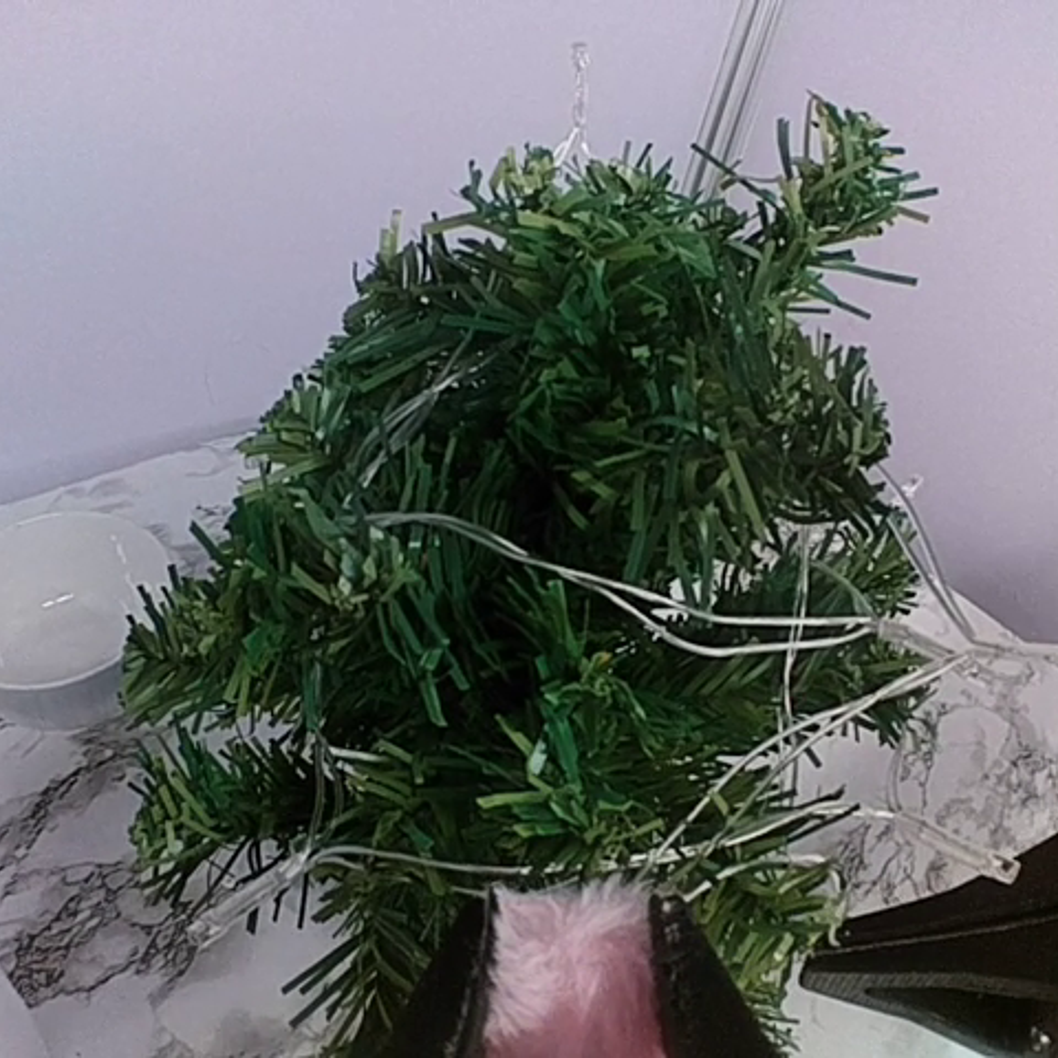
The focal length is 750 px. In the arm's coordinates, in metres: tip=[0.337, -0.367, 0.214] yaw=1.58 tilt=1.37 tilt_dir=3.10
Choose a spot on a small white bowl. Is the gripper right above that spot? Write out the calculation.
Small white bowl: at (34, 611)
Where the gripper would land: (576, 931)
Gap right in the image ≈ -0.232 m
Gap up in the image ≈ 0.182 m
Image right, in the arm's axes = (cos(yaw), sin(yaw)) = (cos(1.58), sin(1.58)) = (-0.009, 1.000)
Image up, in the arm's axes = (-sin(yaw), cos(yaw)) = (-1.000, -0.009)
Move = gap right × image right + gap up × image up = -0.232 × (-0.009, 1.000) + 0.182 × (-1.000, -0.009) = (-0.180, -0.234) m
Goal = tip + move = (0.337, -0.367) + (-0.180, -0.234) = (0.157, -0.601) m
Length of the move = √((-0.180)² + (-0.234)²) = 0.295 m
Lined up (within 0.02 m)? 0.295 ≥ 0.02, so no
